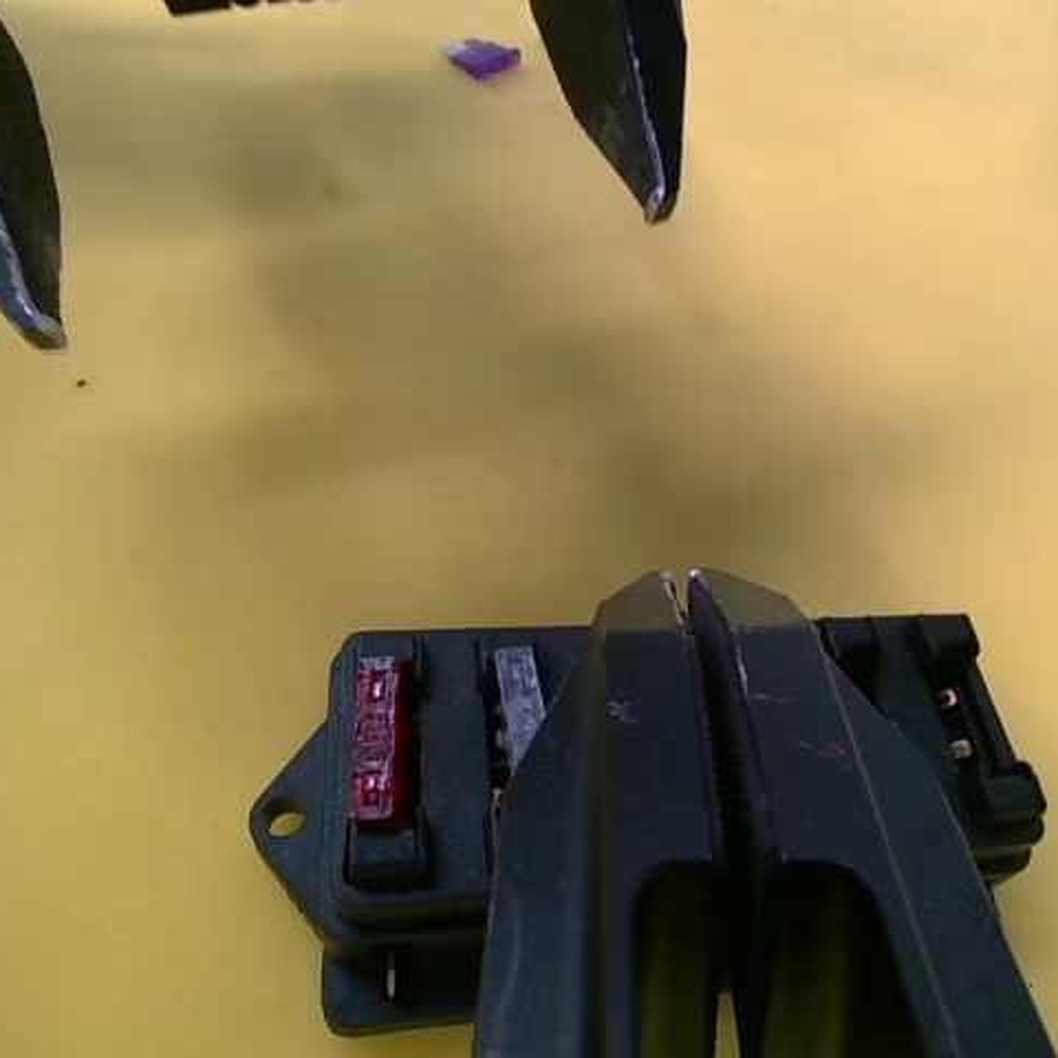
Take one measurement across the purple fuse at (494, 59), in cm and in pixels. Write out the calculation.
Actual size ≈ 2.2 cm
Endpoints: (448, 59), (521, 59)
Size in pixels = 521 − 448 = 73 px
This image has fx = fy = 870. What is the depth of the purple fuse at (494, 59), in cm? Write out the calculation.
Distance from the camera = focal length × actual size / size in pixels = 870 × 2.2 / 73 = 26.2 cm
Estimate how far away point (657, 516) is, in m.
0.157
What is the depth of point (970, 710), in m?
0.121
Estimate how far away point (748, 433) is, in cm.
17.4
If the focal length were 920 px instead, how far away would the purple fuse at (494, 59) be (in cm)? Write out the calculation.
Distance from the camera = focal length × actual size / size in pixels = 920 × 2.2 / 73 = 27.7 cm
